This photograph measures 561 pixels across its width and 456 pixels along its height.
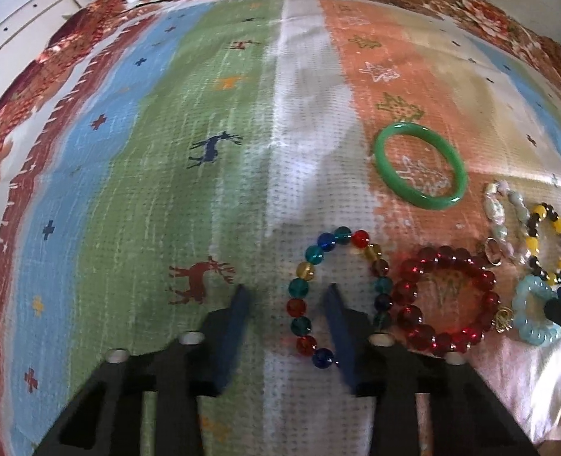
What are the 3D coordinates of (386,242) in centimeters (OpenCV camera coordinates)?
(5.8, 0.8, 13.0)

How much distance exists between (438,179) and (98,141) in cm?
27.2

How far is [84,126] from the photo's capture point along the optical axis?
183 mm

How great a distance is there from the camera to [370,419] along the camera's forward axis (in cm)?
8.9

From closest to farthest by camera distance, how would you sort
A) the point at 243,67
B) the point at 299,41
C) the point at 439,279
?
the point at 439,279
the point at 243,67
the point at 299,41

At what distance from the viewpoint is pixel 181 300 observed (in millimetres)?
116

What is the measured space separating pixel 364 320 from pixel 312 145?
113mm

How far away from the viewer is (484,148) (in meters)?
0.16

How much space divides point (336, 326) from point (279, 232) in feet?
0.19

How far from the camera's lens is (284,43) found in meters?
0.22

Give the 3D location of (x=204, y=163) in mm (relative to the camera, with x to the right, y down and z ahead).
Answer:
(-48, -40, 151)

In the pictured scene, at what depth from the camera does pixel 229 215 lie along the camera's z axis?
0.446 ft

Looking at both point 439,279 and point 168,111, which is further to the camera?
point 168,111

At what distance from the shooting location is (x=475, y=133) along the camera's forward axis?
16.9 centimetres

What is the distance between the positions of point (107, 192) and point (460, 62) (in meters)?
0.43

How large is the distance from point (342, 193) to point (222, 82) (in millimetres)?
145

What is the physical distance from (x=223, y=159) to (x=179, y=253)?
2.51 inches

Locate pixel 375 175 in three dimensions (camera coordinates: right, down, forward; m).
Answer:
(0.060, -0.033, 0.150)

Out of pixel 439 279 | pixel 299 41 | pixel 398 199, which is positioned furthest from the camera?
pixel 299 41

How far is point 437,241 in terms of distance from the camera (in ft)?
0.43

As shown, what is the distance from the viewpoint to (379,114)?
17.5 centimetres

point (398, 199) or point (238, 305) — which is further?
point (398, 199)
